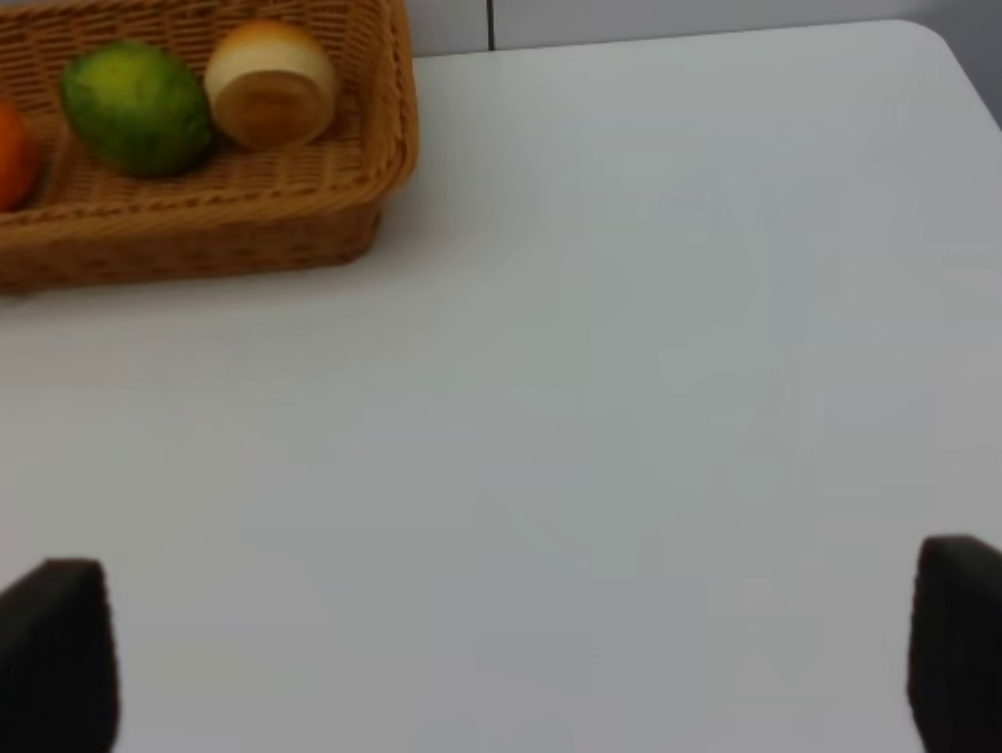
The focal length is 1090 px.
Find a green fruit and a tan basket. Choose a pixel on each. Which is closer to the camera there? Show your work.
Green fruit: at (136, 105), depth ≈ 55.5 cm
Tan basket: at (252, 210), depth ≈ 49.2 cm
Comparison: 49.2 < 55.5
Closer to the camera: tan basket
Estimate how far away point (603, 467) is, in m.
0.451
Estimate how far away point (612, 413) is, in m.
0.471
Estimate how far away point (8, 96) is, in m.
0.648
